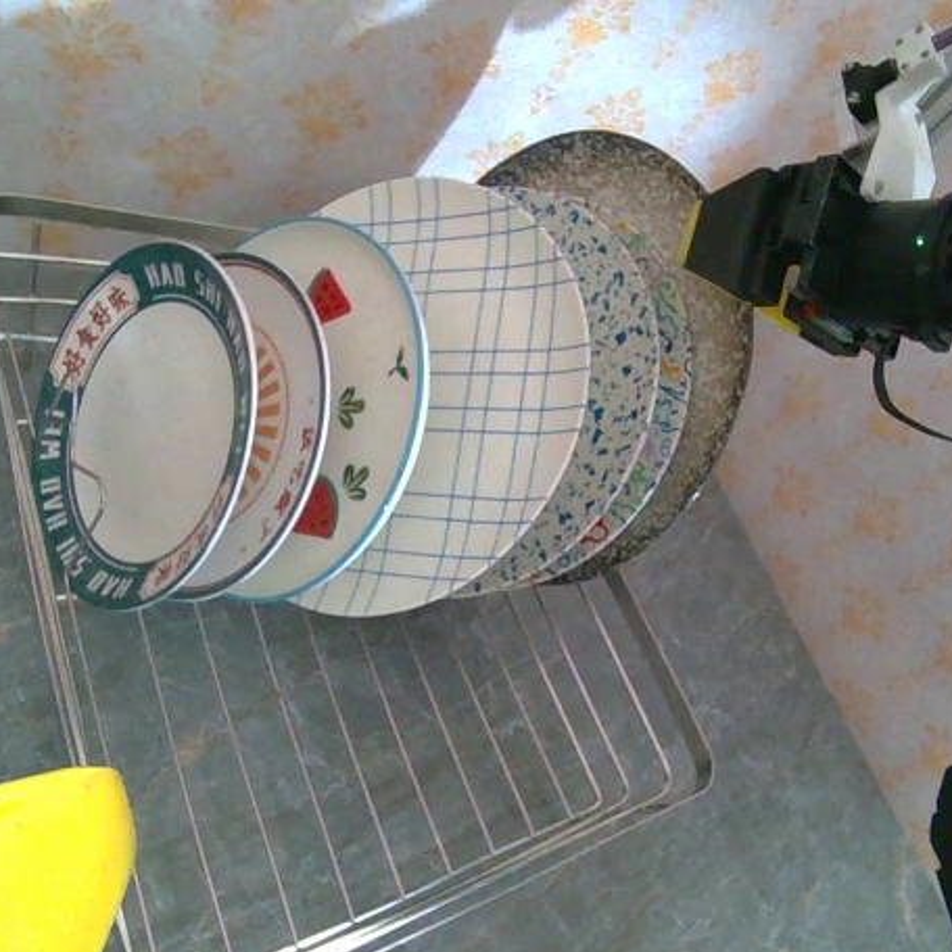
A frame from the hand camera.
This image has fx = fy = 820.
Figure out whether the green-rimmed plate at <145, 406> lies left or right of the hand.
left
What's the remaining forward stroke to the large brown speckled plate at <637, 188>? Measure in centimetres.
42.9
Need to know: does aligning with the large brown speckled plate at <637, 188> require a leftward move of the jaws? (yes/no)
no
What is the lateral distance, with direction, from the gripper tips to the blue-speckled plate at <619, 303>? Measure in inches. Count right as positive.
1.9
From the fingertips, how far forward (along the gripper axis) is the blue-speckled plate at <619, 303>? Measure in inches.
15.5
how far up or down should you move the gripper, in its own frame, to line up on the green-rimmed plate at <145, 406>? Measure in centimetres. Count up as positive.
-6.6
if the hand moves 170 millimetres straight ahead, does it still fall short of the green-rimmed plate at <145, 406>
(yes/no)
yes
